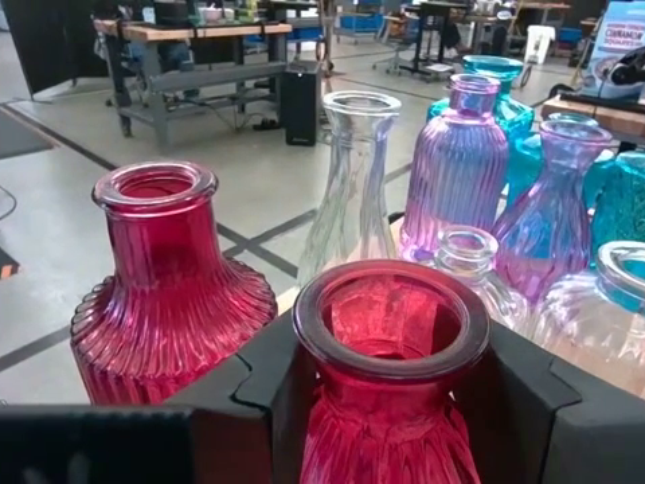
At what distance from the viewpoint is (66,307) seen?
177.5cm

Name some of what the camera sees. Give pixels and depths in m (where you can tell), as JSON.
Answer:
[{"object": "red vase", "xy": [378, 362], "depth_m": 0.073}, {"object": "tall clear vase", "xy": [352, 182]}, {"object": "squat clear vase", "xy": [633, 323]}]

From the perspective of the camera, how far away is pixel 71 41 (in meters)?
4.20

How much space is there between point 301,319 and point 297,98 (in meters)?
3.43

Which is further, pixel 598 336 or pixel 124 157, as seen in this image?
pixel 124 157

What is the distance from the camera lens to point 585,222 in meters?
0.24

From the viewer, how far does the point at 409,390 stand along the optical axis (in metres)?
0.07

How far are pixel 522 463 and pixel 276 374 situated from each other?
1.60 inches

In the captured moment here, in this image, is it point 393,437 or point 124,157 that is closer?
point 393,437

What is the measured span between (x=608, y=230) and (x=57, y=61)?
4944mm

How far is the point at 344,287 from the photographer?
9.5 centimetres

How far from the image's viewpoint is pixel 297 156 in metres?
3.31

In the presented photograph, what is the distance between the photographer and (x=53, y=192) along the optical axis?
8.720 ft

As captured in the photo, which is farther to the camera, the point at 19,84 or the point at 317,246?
the point at 19,84

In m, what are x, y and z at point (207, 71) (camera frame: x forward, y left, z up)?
(3.248, 0.835, 1.246)

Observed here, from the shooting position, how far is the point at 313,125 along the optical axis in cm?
342.1

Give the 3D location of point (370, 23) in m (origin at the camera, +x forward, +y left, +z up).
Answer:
(6.460, -0.722, 3.255)

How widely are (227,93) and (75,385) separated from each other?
119.09 inches
